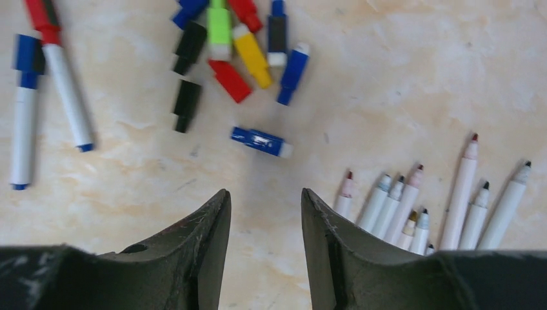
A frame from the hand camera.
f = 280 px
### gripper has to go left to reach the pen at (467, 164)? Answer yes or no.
No

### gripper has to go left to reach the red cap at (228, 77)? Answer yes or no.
Yes

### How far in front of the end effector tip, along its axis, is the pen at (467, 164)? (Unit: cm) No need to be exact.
3 centimetres

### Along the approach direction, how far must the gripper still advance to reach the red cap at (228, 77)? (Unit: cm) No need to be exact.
7 centimetres

